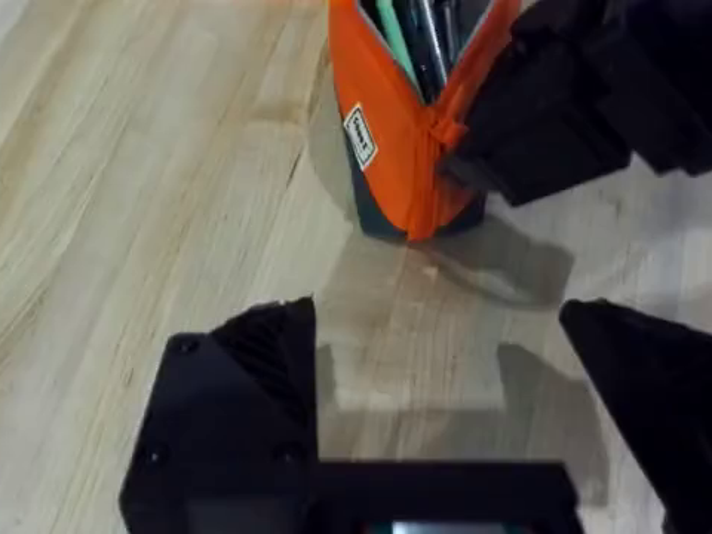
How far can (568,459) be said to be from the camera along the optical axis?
303 millimetres

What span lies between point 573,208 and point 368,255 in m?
0.13

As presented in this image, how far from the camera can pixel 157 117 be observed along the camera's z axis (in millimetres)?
398

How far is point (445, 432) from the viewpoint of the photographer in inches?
12.22

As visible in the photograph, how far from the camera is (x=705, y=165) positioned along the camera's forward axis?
181mm

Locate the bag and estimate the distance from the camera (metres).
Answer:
[399,141], 0.295 metres

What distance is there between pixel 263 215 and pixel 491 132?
0.19 metres

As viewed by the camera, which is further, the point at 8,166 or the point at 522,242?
the point at 8,166

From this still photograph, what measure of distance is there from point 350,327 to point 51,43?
34.5 centimetres

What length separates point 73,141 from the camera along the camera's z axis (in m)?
0.40

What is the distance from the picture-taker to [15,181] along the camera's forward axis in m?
0.39

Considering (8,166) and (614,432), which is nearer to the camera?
(614,432)

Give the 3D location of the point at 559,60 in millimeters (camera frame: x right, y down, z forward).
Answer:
(69, -70, 189)

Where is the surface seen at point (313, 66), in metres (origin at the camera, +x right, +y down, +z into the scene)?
(-0.032, -0.151, 0.405)

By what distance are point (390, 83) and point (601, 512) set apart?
0.25 metres

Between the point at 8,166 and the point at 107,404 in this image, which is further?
the point at 8,166

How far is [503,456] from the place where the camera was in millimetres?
305

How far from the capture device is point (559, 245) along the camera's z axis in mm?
346
